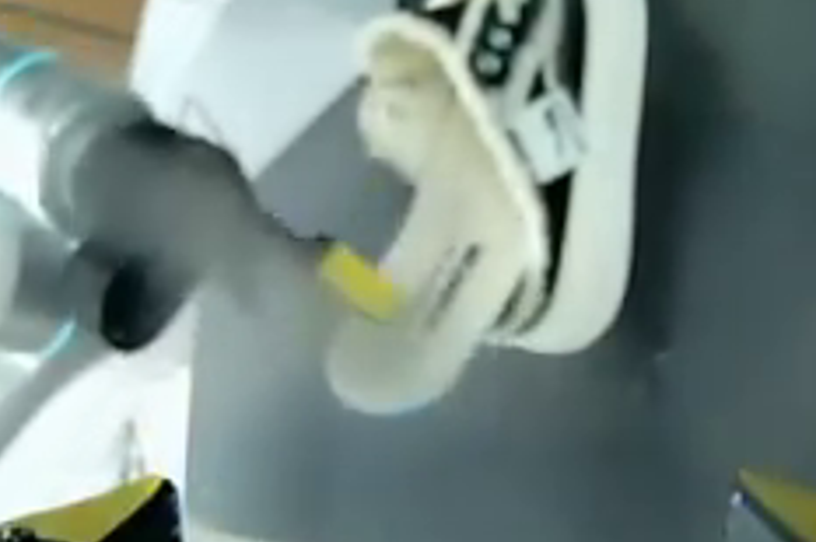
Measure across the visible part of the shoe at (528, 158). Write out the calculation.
Real span ≈ 13.9 cm
Edge pixels: (361, 140), (636, 171)
Span in the image = √((636 − 361)² + (171 − 140)²) = 277 px
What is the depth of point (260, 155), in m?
0.729
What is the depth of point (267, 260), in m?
0.349
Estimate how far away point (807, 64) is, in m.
0.284
